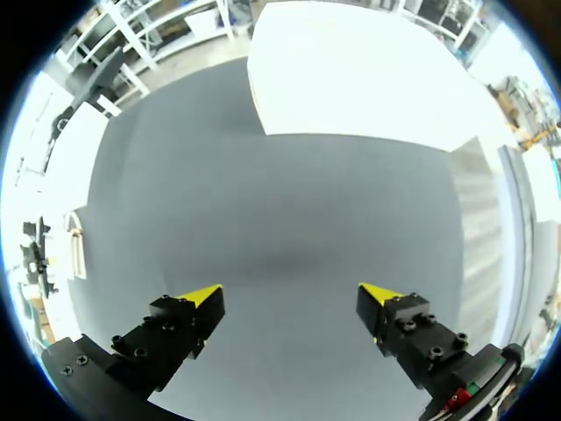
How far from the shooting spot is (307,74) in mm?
160

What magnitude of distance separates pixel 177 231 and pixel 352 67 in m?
0.332

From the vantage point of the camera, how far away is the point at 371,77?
0.499 feet

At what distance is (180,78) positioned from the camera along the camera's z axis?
1.072 feet

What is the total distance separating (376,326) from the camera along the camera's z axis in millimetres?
76

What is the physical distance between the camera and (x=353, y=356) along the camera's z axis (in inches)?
8.62

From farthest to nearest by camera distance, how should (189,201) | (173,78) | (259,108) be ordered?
1. (173,78)
2. (189,201)
3. (259,108)

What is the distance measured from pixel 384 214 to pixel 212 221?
257 millimetres

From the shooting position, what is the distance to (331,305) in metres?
0.236

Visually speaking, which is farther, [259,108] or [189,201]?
[189,201]

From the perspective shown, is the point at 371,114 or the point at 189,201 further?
the point at 189,201

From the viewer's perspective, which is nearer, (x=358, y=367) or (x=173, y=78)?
(x=358, y=367)

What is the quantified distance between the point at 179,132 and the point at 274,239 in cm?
28.4

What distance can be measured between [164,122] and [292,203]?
1.124 feet

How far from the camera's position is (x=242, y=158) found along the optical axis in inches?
10.84

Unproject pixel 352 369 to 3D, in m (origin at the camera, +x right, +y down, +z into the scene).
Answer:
(0.103, 0.247, 0.214)

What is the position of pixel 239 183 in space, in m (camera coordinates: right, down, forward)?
(-0.075, -0.051, 0.269)

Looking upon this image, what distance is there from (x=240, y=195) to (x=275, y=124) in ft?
0.392

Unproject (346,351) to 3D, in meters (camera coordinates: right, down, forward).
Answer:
(0.087, 0.205, 0.222)

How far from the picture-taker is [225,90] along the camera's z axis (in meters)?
0.303

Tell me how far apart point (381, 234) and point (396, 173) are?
0.105 meters

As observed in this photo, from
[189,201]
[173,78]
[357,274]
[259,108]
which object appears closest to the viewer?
[259,108]

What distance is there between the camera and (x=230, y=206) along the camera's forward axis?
0.264m
